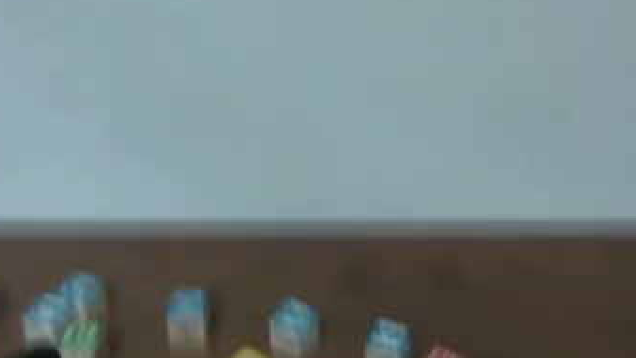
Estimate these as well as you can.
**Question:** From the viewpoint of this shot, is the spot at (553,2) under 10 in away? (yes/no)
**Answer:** No.

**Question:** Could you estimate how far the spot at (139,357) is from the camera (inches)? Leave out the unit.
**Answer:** 20.8

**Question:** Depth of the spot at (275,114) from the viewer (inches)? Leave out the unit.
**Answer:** 24.2

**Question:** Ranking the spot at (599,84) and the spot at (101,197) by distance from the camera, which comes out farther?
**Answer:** spot at (101,197)

